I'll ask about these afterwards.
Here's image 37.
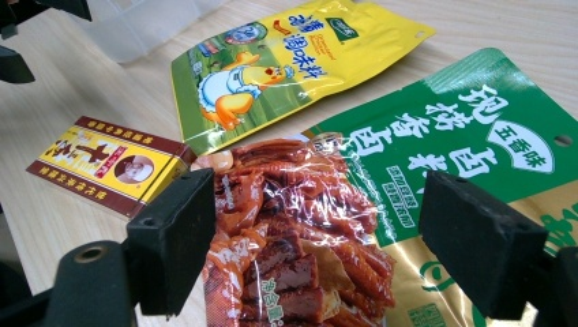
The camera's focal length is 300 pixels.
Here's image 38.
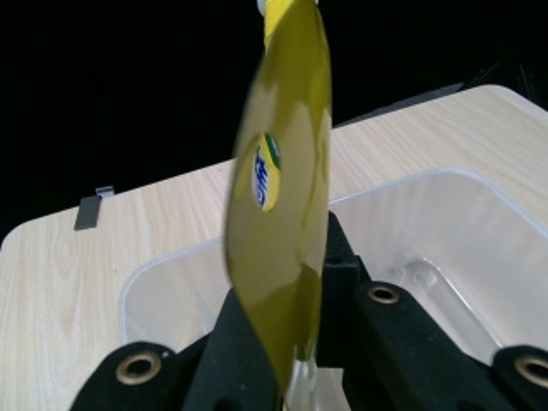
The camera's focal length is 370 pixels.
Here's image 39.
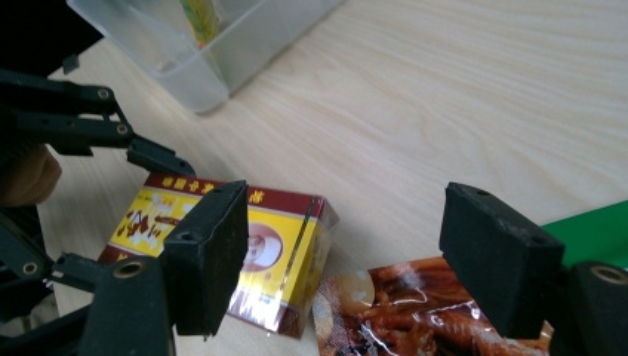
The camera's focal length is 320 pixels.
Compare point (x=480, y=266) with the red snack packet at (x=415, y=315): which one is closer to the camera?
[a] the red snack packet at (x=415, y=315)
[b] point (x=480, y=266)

[b]

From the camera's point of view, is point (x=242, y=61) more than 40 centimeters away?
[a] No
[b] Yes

[a]

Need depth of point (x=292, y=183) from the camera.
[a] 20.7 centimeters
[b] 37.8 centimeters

[a]

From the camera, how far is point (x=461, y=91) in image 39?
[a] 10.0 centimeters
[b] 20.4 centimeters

[b]

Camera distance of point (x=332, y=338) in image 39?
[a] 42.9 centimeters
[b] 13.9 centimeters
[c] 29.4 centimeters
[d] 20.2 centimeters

[b]

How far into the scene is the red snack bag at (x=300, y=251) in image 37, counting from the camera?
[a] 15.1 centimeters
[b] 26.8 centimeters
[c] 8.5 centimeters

[a]

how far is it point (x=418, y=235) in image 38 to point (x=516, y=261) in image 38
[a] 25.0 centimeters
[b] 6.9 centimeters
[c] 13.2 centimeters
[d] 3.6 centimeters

[b]

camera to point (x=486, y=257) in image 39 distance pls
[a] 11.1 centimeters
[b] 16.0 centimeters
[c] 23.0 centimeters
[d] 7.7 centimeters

[d]

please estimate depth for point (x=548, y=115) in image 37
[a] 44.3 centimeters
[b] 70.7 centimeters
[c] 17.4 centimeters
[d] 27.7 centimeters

[c]

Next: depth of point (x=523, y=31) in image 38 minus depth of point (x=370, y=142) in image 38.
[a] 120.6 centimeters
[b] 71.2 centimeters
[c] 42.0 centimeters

[b]

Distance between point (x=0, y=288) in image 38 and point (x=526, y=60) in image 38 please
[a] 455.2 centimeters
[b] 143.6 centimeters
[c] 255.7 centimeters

[b]

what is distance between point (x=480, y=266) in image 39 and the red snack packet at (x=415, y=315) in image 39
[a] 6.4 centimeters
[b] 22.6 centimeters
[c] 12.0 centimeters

[a]

